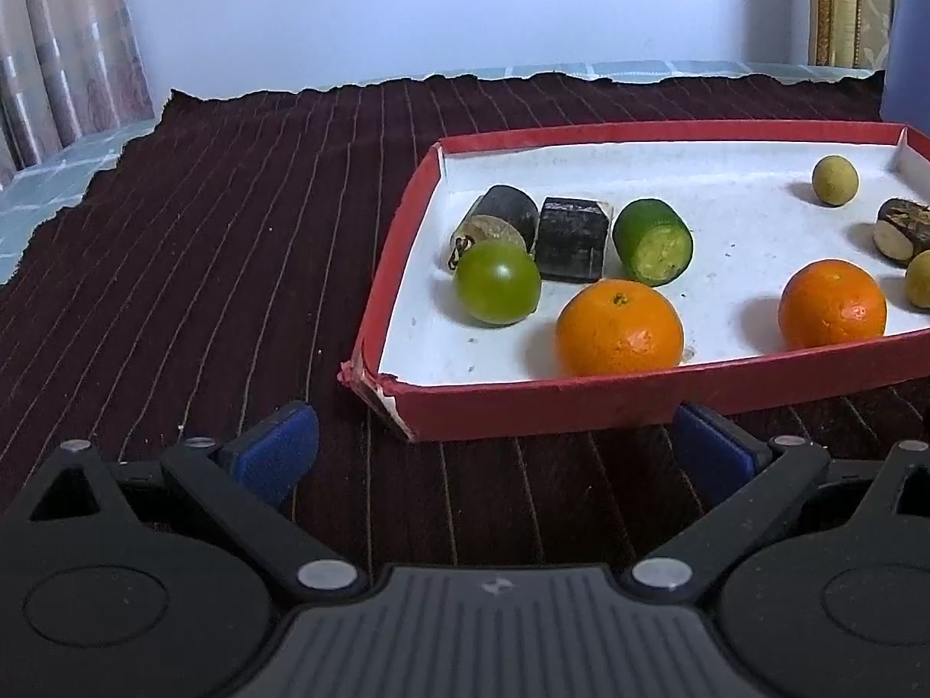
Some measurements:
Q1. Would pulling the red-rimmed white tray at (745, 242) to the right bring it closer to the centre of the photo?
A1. no

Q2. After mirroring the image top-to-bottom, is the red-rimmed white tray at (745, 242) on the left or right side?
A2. right

